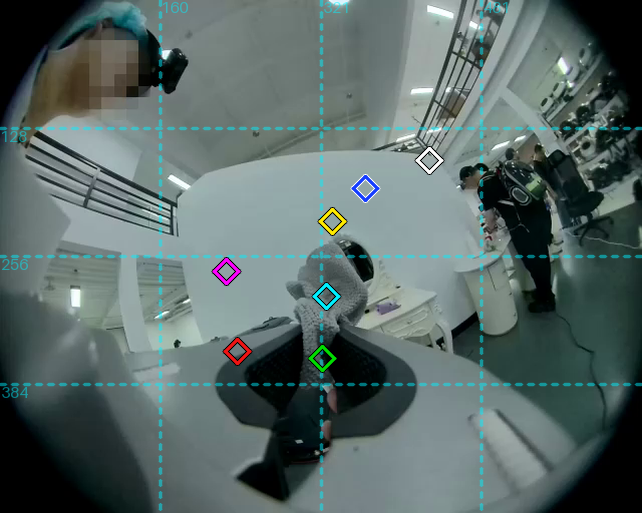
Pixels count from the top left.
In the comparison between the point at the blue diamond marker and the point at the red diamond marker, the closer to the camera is the point at the red diamond marker.
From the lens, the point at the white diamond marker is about 1.65 m away.
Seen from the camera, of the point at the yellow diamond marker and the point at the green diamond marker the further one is the point at the yellow diamond marker.
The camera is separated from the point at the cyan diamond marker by 0.10 m.
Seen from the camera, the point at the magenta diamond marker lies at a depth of 1.79 m.
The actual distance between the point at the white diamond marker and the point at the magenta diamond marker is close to 3.14 m.
